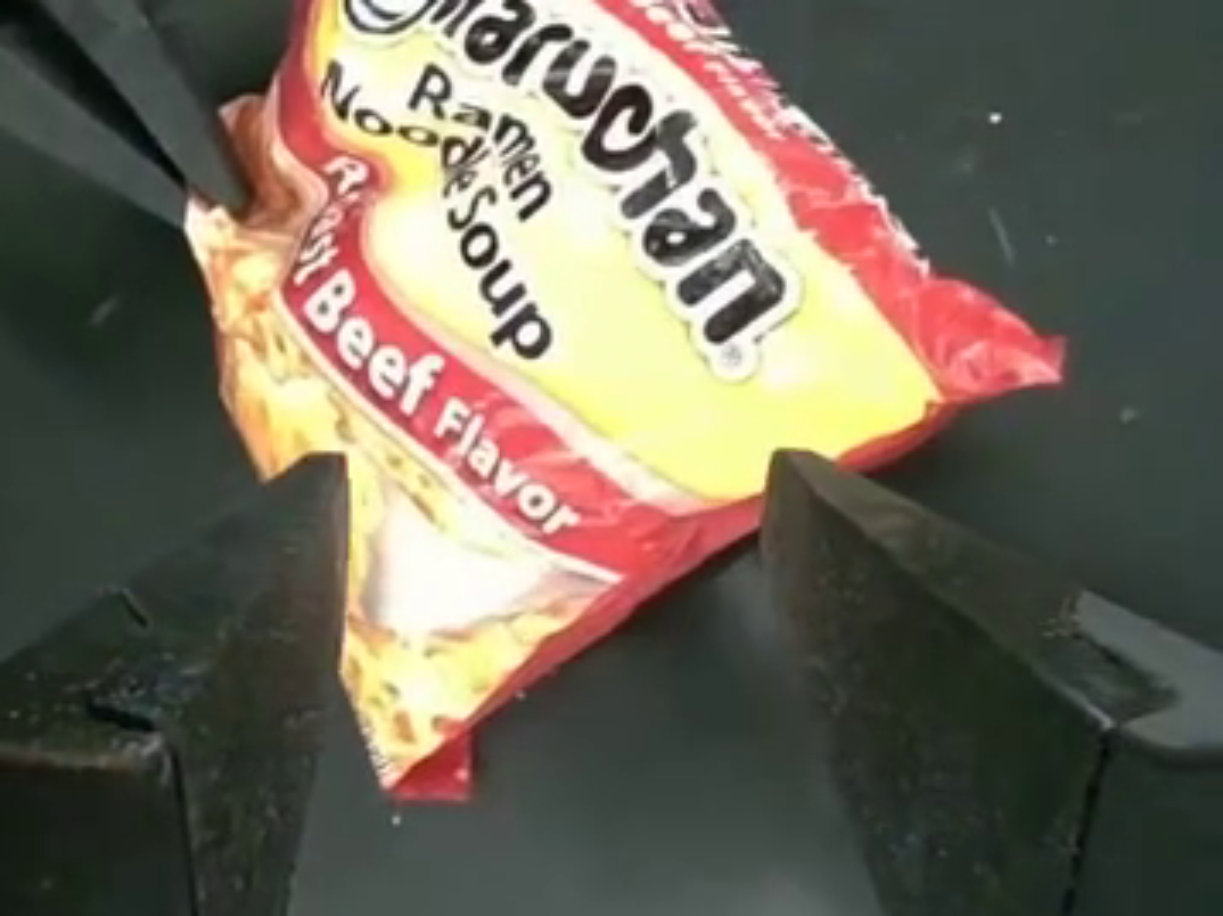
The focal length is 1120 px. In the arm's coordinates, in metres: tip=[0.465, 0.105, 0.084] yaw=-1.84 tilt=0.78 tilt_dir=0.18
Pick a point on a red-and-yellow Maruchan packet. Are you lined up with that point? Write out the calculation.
Red-and-yellow Maruchan packet: pixel (572, 281)
Where the gripper would land, going straight down: (697, 573)
Error right in the picture ≈ -0.012 m
Error up in the picture ≈ 0.039 m
Picture right, in the arm's axes = (cos(yaw), sin(yaw)) = (cos(-1.84), sin(-1.84)) = (-0.266, -0.964)
Picture up, in the arm's axes = (-sin(yaw), cos(yaw)) = (0.964, -0.266)
Move = error right · picture right + error up · picture up = -0.012 · (-0.266, -0.964) + 0.039 · (0.964, -0.266) = (0.041, 0.001) m
Target = tip + move = (0.465, 0.105) + (0.041, 0.001) = (0.506, 0.106) m
Length of the move = √(0.041² + 0.001²) = 0.041 m
Lined up (within 0.02 m)? 0.041 ≥ 0.02, so no
